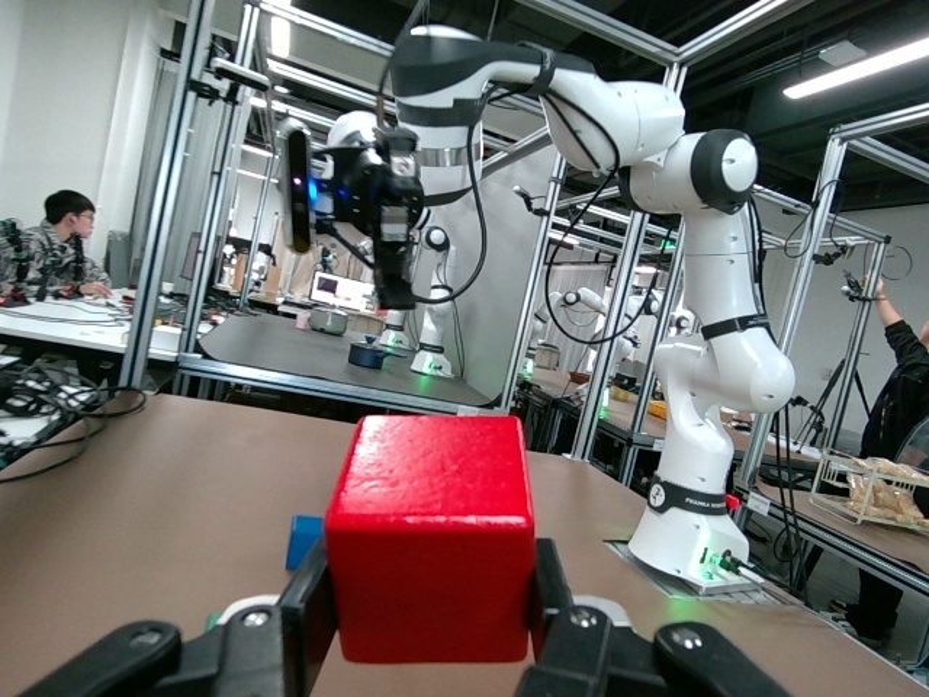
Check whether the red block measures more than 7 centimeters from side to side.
No.
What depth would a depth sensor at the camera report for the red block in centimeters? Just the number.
12.9
